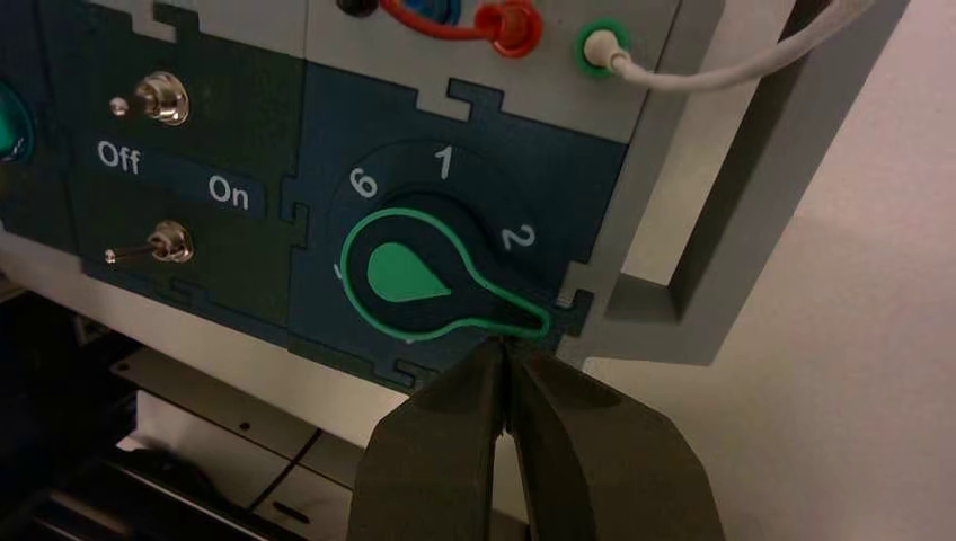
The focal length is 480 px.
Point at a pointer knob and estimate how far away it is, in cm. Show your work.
Location: (413, 277)
Edges: (384, 333), (488, 249)
Size in the image = √((488 − 384)² + (333 − 249)²) = 134 px
Real size ≈ 4.1 cm
Distance = focal length × real size / size in the image = 480 × 4.1 / 134 = 14.7 cm
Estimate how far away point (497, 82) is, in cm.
13.2
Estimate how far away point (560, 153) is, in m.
0.135
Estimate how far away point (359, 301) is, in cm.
14.6
